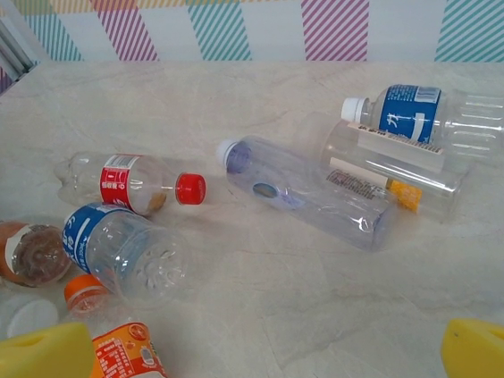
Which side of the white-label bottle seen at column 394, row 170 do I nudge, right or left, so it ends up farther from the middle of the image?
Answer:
left
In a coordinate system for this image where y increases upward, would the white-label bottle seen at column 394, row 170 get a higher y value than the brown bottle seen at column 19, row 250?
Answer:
yes
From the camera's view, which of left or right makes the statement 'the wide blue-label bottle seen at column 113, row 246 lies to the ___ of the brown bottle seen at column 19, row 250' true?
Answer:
right
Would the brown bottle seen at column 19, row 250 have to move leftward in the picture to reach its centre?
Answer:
no
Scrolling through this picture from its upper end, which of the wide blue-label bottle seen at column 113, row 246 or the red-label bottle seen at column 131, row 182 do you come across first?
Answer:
the red-label bottle
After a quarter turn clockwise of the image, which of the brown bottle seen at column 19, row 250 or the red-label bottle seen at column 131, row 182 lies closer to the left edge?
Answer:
the brown bottle
